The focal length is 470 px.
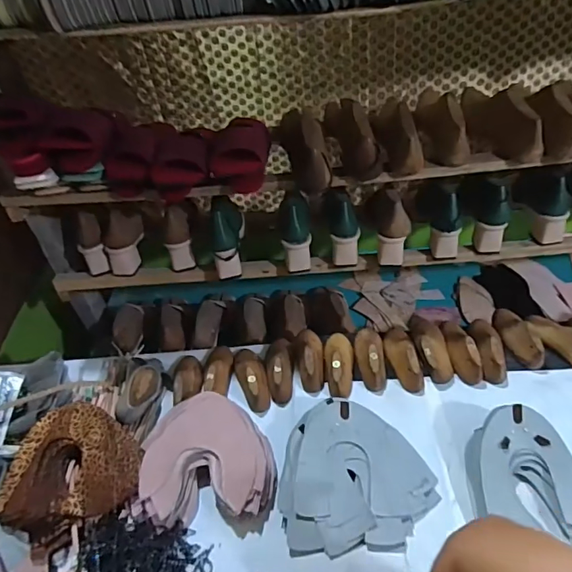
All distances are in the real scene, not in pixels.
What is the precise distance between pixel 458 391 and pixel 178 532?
49.4cm

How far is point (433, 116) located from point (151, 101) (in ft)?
2.04

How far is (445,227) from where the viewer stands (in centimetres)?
86.1

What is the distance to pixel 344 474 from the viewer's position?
683 mm

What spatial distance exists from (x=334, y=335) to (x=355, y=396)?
0.13 metres

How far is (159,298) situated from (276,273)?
50.2 cm

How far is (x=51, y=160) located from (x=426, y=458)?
74.6cm

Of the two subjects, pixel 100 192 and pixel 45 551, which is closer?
pixel 45 551

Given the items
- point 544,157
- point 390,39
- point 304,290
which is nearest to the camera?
point 544,157

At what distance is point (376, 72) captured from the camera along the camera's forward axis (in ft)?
3.38

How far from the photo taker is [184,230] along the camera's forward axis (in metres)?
0.92

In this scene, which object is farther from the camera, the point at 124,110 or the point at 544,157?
the point at 124,110

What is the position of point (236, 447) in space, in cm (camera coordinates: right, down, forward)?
(-7.4, 23.9, 69.9)

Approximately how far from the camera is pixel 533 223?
928mm

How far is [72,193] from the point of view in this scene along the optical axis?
2.698 feet

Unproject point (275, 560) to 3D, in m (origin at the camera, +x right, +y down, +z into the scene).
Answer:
(-0.015, 0.369, 0.636)

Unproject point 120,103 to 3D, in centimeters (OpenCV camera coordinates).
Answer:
(-36.8, -40.7, 105.4)

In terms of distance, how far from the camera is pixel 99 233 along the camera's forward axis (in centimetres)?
95.8

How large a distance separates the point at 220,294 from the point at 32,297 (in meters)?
0.50

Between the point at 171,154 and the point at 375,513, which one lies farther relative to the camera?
the point at 171,154

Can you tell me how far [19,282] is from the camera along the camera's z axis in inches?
46.82

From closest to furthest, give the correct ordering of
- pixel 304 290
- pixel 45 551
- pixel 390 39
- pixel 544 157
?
pixel 45 551 < pixel 544 157 < pixel 390 39 < pixel 304 290

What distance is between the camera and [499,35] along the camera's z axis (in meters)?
0.99
